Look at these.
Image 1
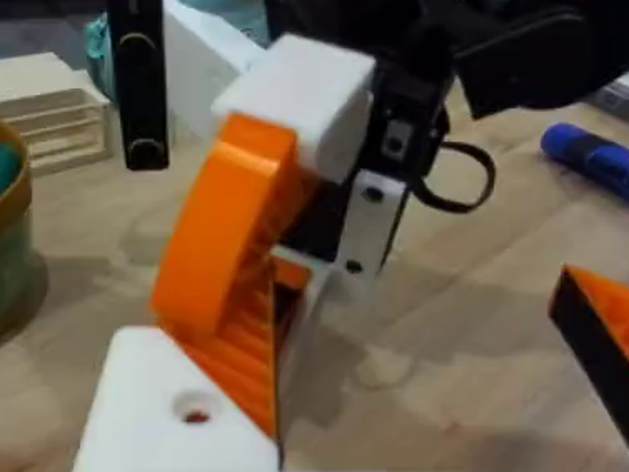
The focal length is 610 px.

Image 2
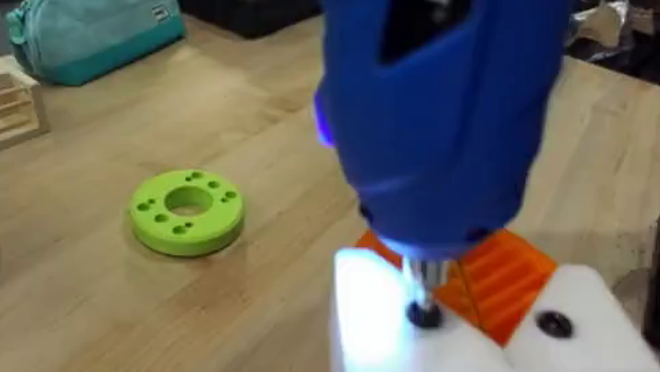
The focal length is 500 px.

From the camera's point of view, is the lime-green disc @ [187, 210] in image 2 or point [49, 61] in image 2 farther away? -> point [49, 61] in image 2
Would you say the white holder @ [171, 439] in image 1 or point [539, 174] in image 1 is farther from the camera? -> point [539, 174] in image 1
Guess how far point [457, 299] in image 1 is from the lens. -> approximately 44.8 centimeters
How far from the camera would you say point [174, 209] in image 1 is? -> approximately 47.6 centimeters
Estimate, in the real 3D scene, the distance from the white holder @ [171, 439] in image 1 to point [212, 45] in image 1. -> approximately 21.3 centimeters
